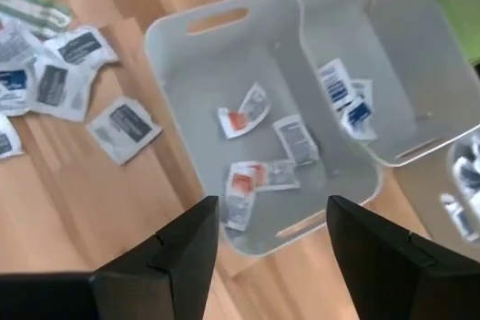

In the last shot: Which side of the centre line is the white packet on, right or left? left
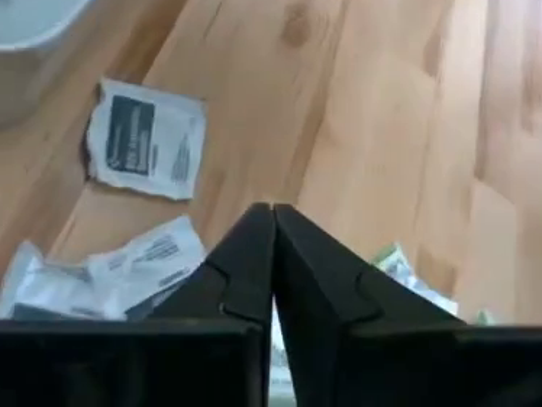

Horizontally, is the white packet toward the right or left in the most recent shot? left
